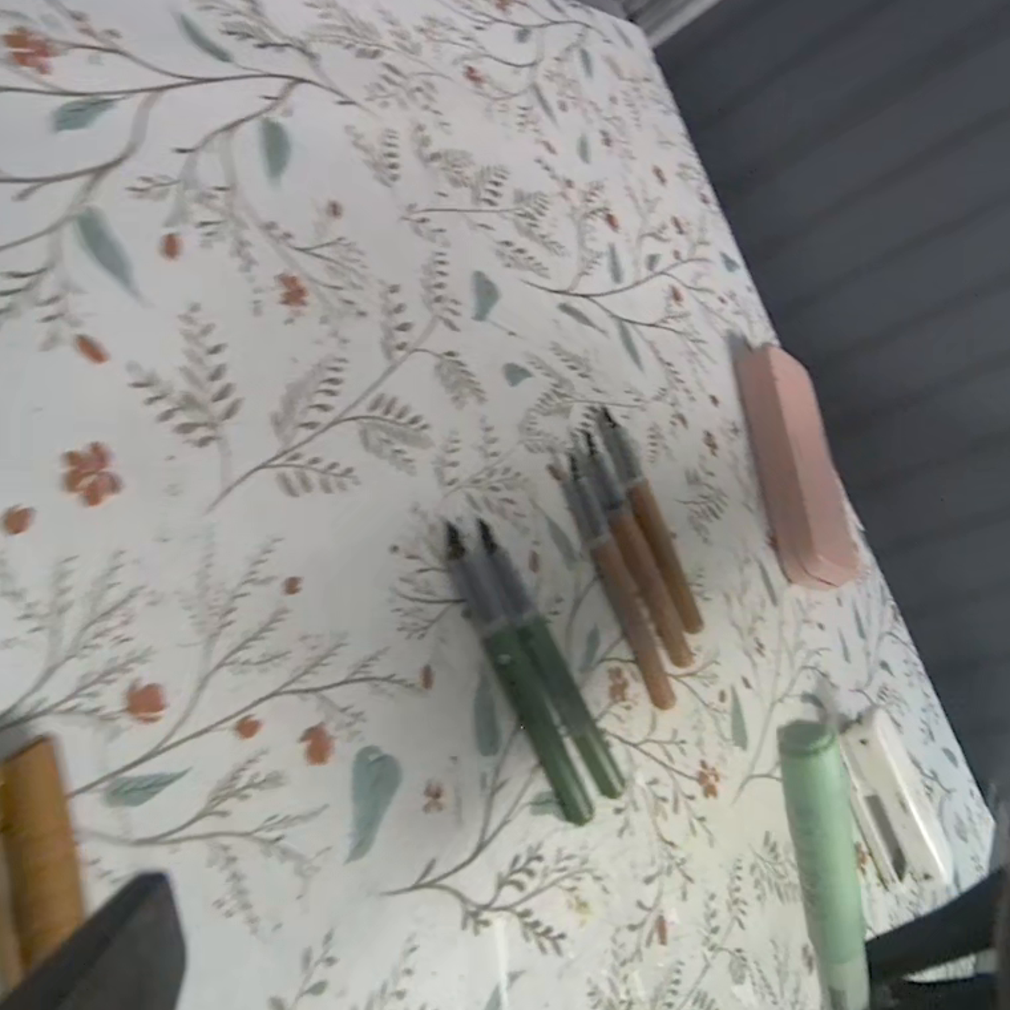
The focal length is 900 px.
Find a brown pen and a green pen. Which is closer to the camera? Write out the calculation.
Brown pen: at (598, 475), depth ≈ 44.5 cm
Green pen: at (572, 707), depth ≈ 36.2 cm
Comparison: 36.2 < 44.5
Closer: green pen
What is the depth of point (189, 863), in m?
0.231
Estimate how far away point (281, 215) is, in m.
0.342
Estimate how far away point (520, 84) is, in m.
0.543
